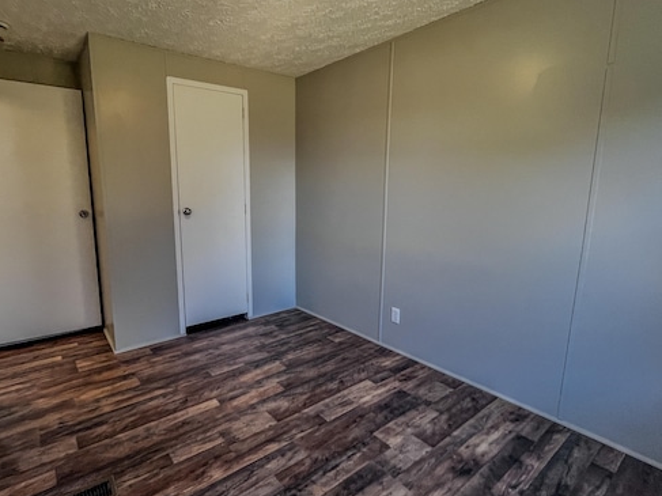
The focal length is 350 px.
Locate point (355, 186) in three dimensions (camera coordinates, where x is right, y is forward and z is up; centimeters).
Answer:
(18, 306, 52)

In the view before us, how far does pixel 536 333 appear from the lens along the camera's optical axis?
220cm

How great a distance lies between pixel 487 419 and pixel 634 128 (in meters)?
1.65

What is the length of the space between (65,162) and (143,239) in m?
0.97

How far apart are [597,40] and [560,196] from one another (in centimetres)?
75

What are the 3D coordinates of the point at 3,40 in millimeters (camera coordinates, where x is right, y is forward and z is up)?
(-2348, 2257, 1486)

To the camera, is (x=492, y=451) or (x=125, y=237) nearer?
(x=492, y=451)

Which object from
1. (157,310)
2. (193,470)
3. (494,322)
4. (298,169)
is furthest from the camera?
(298,169)

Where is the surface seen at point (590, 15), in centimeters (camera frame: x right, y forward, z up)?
(123, 186, 112)

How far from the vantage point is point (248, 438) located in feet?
6.06

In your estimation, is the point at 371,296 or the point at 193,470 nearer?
the point at 193,470

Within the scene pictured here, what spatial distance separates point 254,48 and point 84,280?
2.46 metres

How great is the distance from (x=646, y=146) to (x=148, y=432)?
2828 mm

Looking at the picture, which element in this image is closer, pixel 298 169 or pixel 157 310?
pixel 157 310

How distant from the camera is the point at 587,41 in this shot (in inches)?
73.9

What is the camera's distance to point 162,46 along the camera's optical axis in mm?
2560

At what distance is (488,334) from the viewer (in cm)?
240

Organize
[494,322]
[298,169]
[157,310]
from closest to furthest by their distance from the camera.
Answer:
[494,322], [157,310], [298,169]

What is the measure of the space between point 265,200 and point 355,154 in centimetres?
101

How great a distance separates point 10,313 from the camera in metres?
2.61

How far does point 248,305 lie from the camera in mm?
3485

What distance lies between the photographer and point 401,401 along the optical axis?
2271mm

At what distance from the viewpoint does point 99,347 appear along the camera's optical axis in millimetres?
2740
